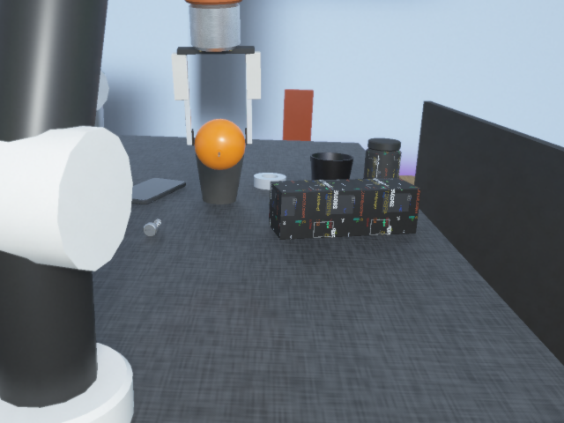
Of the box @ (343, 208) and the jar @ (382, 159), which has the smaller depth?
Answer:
The box
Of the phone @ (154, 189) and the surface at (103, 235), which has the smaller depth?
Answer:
The surface at (103, 235)
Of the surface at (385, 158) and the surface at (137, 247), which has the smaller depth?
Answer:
The surface at (137, 247)
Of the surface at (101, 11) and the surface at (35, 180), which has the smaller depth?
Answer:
The surface at (35, 180)
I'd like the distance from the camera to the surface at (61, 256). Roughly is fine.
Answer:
Approx. 310 millimetres
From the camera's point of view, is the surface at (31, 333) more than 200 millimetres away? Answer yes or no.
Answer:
Yes
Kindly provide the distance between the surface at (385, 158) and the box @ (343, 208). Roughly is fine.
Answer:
Approx. 241 millimetres
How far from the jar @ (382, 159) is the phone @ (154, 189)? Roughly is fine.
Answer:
Approx. 411 millimetres
